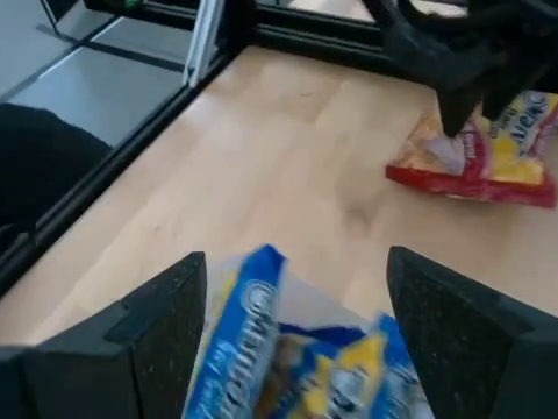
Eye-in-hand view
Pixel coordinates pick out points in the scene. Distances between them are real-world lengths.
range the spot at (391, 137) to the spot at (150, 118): 25 cm
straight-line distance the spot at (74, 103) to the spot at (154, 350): 203 cm
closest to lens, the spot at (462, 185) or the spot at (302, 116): the spot at (462, 185)
